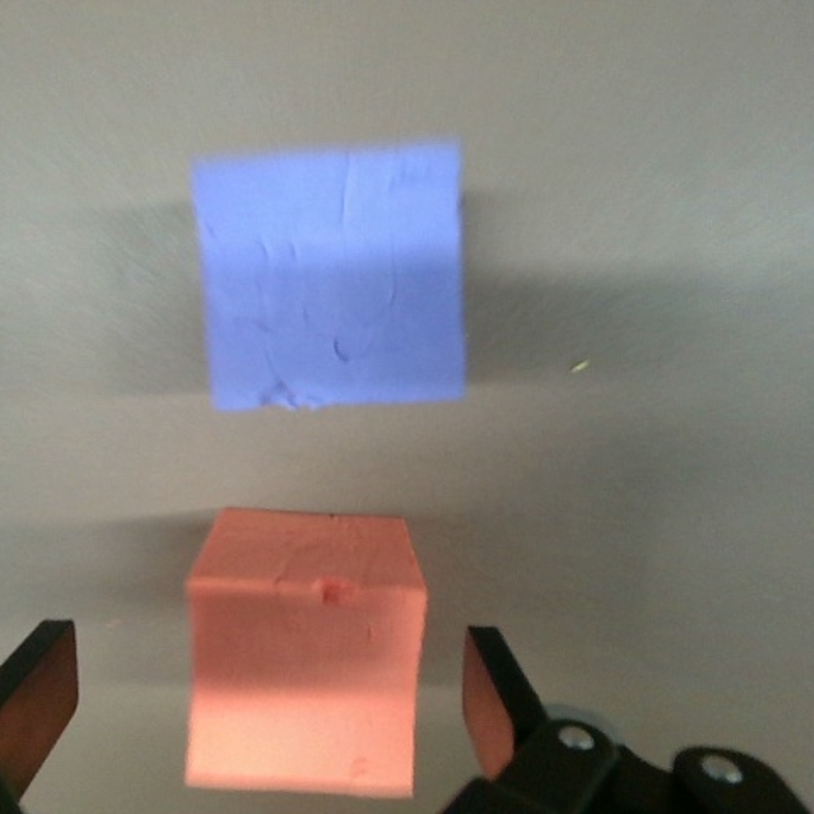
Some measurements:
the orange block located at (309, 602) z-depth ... 17 centimetres.
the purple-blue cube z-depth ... 16 centimetres.
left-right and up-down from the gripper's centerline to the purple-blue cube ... Right 1 centimetre, up 10 centimetres.
